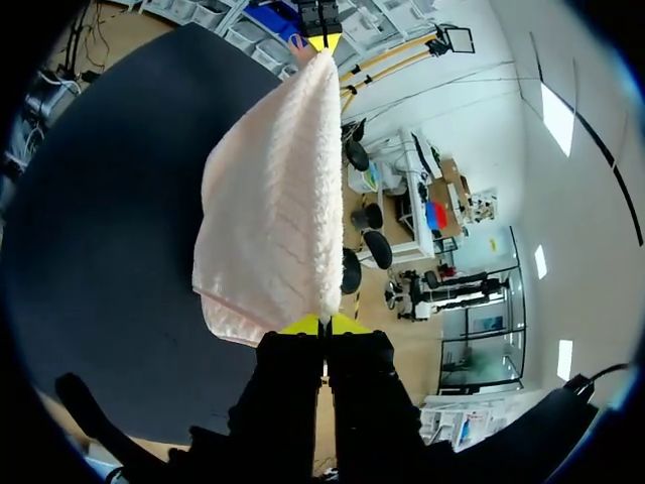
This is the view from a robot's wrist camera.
Of the spot at pixel (x=151, y=289) and the spot at pixel (x=426, y=76), the one sitting further away is the spot at pixel (x=426, y=76).
Of the spot at pixel (x=392, y=119) and the spot at pixel (x=279, y=134), the one sitting further away is the spot at pixel (x=392, y=119).
Of the spot at pixel (x=220, y=347) and the spot at pixel (x=344, y=208), the one sitting further away is the spot at pixel (x=344, y=208).
The spot at pixel (x=279, y=134) lies at a distance from the spot at pixel (x=392, y=119) of about 2.6 m.
The spot at pixel (x=413, y=133) has a depth from the camera of 2.0 m.
